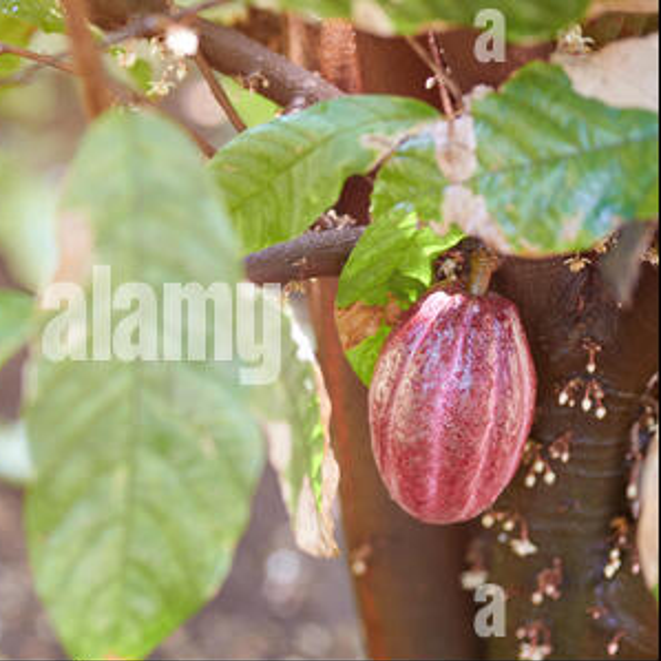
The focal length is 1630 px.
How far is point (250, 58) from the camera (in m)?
1.164
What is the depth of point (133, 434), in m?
0.740
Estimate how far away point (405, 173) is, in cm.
88.6
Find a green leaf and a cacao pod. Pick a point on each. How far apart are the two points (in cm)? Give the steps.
Green leaf: pixel (138, 416), depth ≈ 74.2 cm
Cacao pod: pixel (452, 403), depth ≈ 102.6 cm
Gap across the image ≈ 19.4 cm
Depth gap = 102.6 - 74.2 = 28.4 cm
Distance = sqrt(gap across the image^2 + depth gap^2) = sqrt(19.4^2 + 28.4^2) = 34.4 cm
